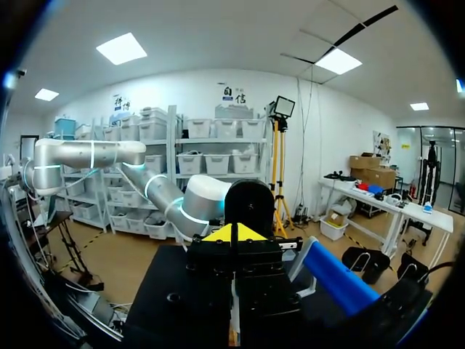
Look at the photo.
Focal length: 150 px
Operator: Tell me the width of the small white box located at column 216, row 163 in the real world. (in cm)
Robot: Probably around 25 cm.
Operator: How far does the small white box located at column 216, row 163 lie from the point of view of this shot in cm?
Robot: About 171 cm.
